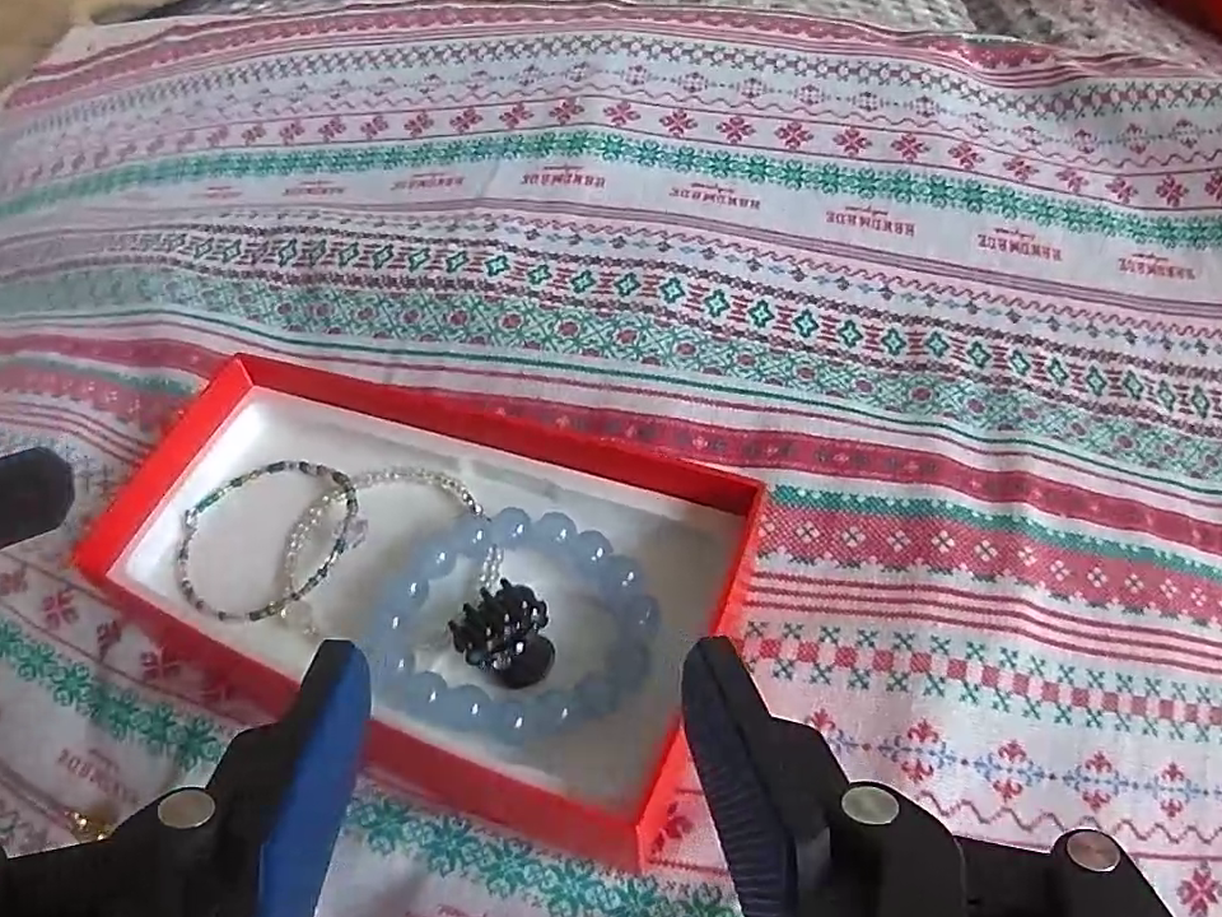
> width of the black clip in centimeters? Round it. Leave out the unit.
3
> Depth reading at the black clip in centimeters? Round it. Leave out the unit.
18
